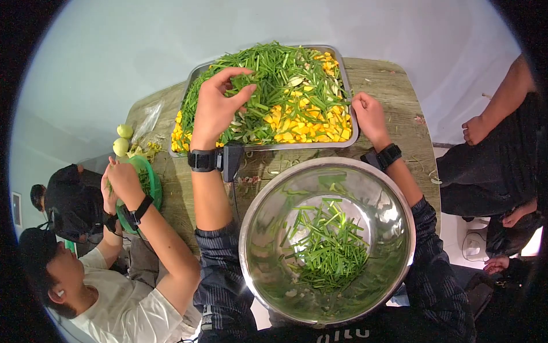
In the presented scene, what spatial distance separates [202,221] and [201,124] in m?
0.169

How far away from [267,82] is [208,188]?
25.3 centimetres

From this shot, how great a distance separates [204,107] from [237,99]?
5.4cm

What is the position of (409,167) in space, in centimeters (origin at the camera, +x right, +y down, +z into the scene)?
(33.5, -1.2, 34.3)

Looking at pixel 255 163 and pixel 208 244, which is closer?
pixel 208 244

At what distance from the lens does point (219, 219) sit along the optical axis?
0.988 feet

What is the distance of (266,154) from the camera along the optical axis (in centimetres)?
42.2

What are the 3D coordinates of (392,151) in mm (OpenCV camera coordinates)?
(244, -42, 306)

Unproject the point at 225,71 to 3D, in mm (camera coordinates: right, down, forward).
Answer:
(-79, -162, 247)

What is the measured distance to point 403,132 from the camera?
36.0 centimetres

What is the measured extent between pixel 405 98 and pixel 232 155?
49.2 centimetres

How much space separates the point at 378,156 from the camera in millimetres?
316

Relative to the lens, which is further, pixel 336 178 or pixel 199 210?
pixel 336 178

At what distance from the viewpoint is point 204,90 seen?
0.244 metres

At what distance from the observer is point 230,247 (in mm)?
306

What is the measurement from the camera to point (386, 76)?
40.0 centimetres

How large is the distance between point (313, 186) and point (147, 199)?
425mm

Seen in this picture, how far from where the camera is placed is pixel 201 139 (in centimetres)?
25.6

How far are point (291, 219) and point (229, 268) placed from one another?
17.0 cm

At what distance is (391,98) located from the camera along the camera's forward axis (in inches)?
15.16

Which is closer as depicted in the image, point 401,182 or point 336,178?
point 401,182
